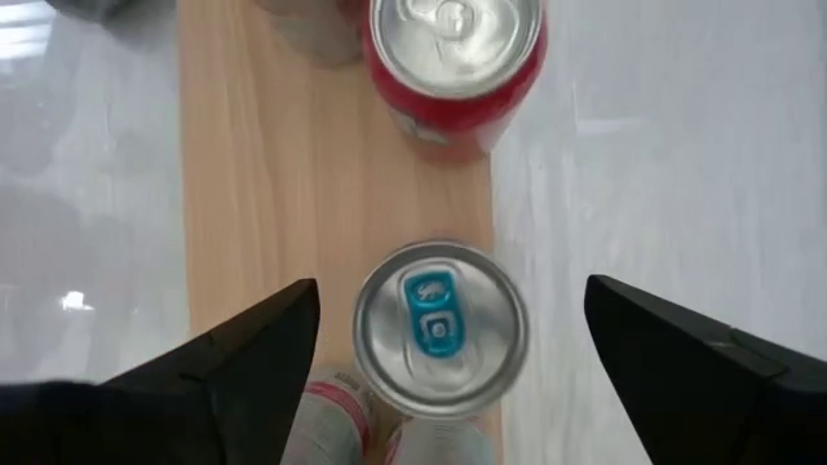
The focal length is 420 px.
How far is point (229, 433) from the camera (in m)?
0.062
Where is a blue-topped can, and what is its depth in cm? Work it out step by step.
Location: (441, 318)
Endpoints: (440, 240), (440, 417)
Apparent span = 417 - 240 = 177 px
Actual span ≈ 5.0 cm
Depth = focal length · actual span / apparent span = 420 · 5.0 / 177 = 11.9 cm
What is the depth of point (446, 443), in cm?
17.8
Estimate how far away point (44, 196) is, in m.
0.324
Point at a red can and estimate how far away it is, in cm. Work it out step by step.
Location: (455, 51)
Endpoints: (374, 81), (534, 81)
Apparent span = 534 - 374 = 160 px
Actual span ≈ 5.3 cm
Depth = focal length · actual span / apparent span = 420 · 5.3 / 160 = 13.9 cm
